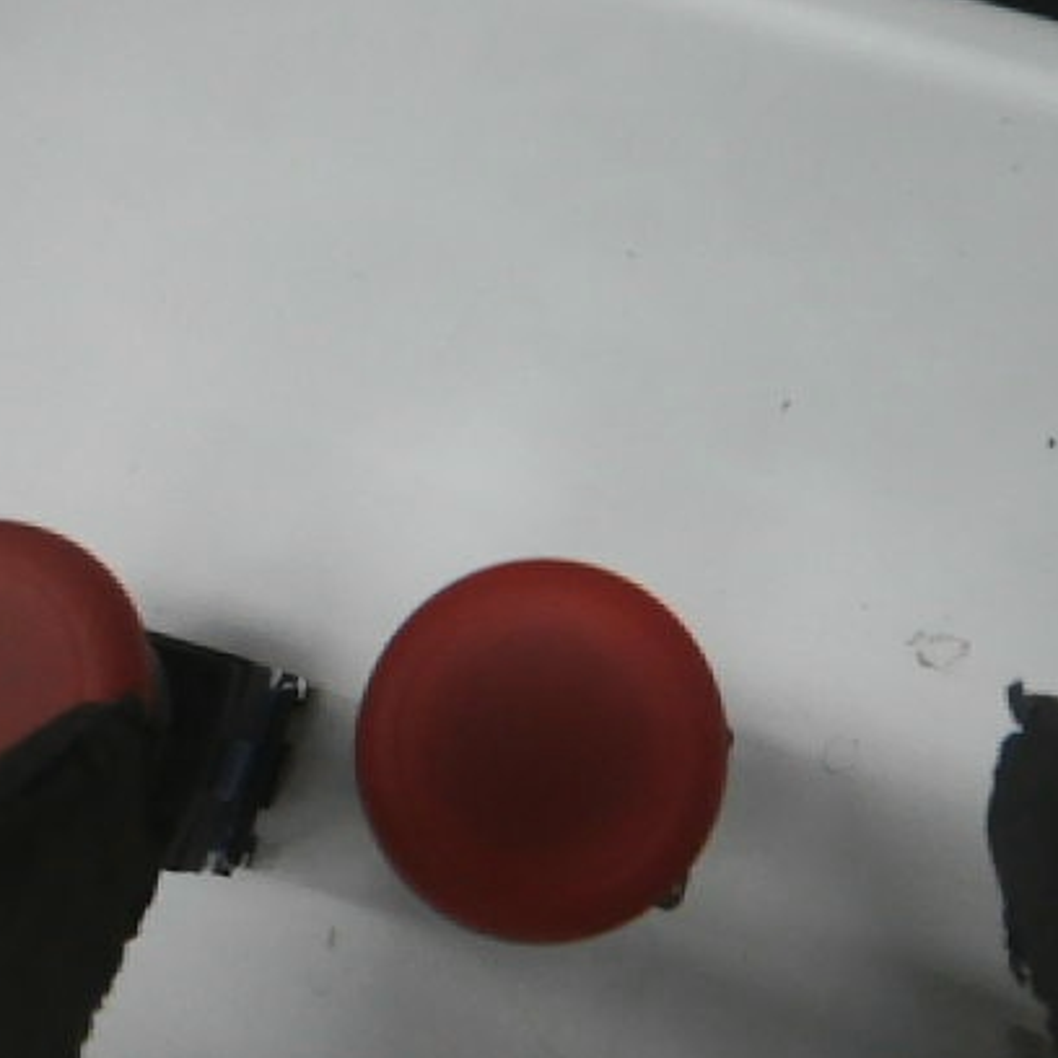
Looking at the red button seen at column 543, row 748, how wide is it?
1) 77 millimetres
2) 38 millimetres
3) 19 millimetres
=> 2
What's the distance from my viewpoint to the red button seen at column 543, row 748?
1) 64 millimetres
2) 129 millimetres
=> 2
